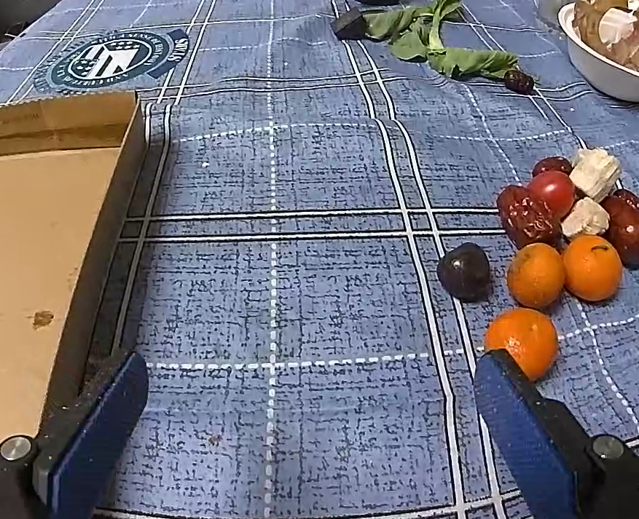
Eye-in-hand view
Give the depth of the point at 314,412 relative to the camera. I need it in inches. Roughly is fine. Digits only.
7
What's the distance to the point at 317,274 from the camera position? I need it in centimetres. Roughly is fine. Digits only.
21
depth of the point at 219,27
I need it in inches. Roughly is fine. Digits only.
16
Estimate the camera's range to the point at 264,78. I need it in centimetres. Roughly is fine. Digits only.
33
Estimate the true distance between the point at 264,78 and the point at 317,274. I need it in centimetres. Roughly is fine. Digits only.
19
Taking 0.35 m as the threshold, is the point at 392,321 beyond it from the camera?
Nope
